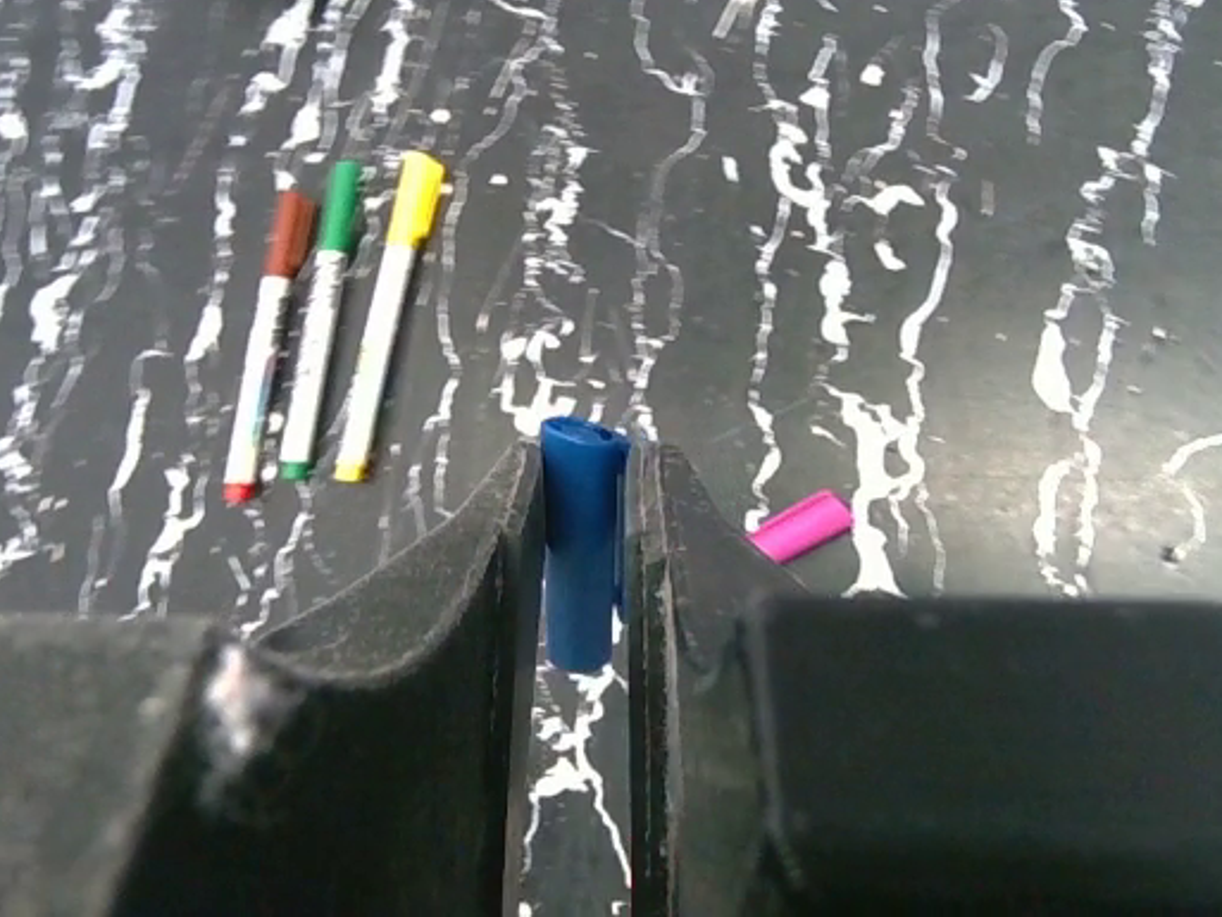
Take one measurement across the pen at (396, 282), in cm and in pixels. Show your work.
Actual size ≈ 13.8 cm
Edge pixels: (350, 480), (426, 155)
Size in pixels = sqrt((426 - 350)^2 + (480 - 155)^2) = 334 px
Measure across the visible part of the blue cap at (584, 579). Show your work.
Actual size ≈ 3.9 cm
Edge pixels: (584, 422), (584, 670)
Size in pixels = 670 - 422 = 248 px
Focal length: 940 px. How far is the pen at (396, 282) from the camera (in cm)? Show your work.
Depth = focal length * actual size / size in pixels = 940 * 13.8 / 334 = 38.8 cm
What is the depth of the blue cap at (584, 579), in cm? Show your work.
Depth = focal length * actual size / size in pixels = 940 * 3.9 / 248 = 14.8 cm
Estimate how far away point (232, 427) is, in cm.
42.3
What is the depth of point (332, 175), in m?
0.419
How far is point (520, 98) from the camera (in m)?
0.395
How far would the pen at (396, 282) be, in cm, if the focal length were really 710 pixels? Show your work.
Depth = focal length * actual size / size in pixels = 710 * 13.8 / 334 = 29.3 cm
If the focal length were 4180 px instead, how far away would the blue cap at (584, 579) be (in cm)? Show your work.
Depth = focal length * actual size / size in pixels = 4180 * 3.9 / 248 = 65.7 cm
